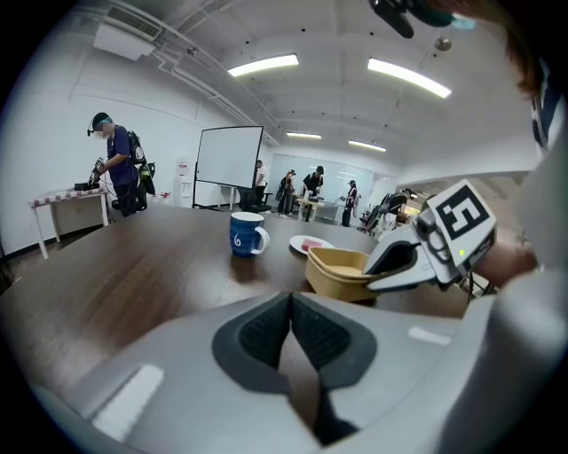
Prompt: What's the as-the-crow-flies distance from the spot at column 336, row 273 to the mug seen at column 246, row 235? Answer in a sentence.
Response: distance from the spot at column 336, row 273 to the mug seen at column 246, row 235 is roughly 0.19 m

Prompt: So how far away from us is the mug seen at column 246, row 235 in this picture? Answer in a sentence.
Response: Along the camera's viewing axis, the mug seen at column 246, row 235 is 0.28 m out.

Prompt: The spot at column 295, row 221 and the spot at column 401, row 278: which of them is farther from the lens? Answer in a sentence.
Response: Between the spot at column 295, row 221 and the spot at column 401, row 278, the more distant from the lens is the spot at column 295, row 221.

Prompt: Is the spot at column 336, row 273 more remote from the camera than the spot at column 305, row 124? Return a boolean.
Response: False

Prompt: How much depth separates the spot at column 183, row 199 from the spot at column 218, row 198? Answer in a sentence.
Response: The additional distance from the camera to the spot at column 218, row 198, beyond the spot at column 183, row 199, is 1.24 m.

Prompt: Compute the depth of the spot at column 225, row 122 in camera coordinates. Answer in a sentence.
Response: The distance between the lens and the spot at column 225, row 122 is 3.44 m.

